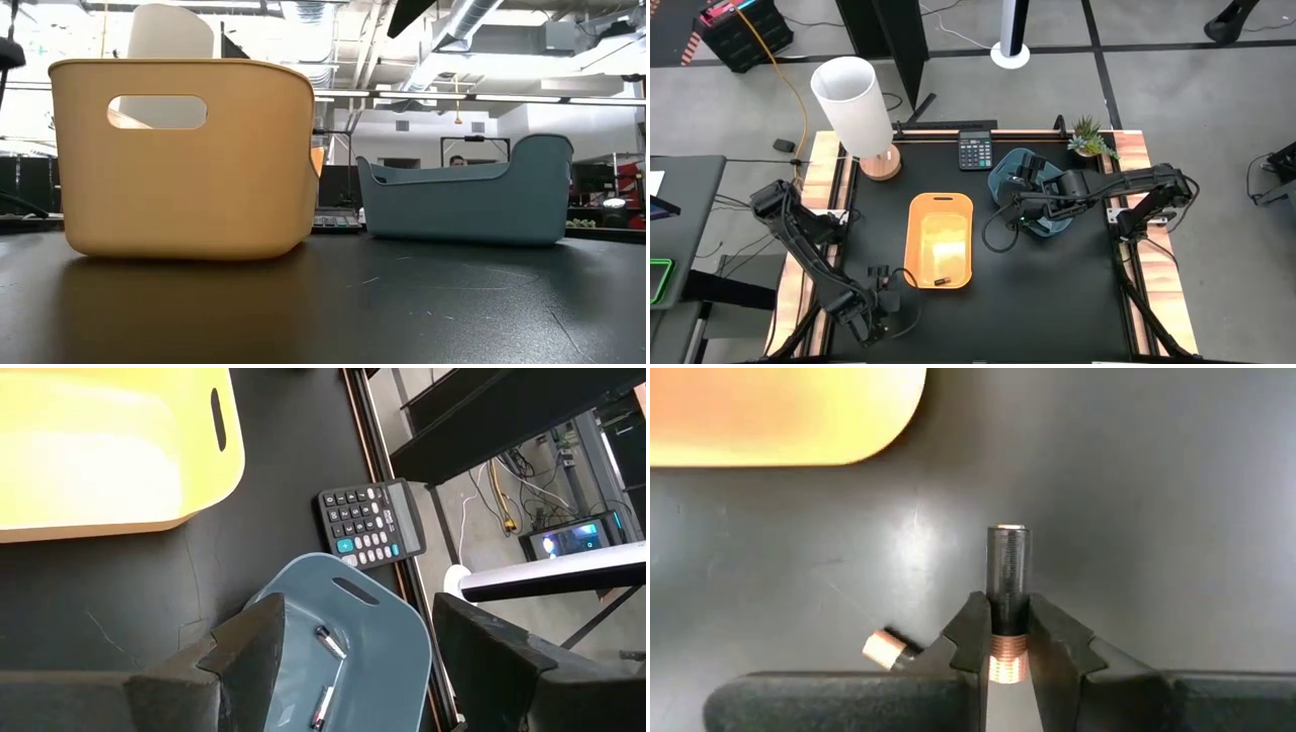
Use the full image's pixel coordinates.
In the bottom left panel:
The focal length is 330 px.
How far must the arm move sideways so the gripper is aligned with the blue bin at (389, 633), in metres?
Right: 0.062 metres.
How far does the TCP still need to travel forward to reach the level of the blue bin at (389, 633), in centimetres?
22.3 centimetres.
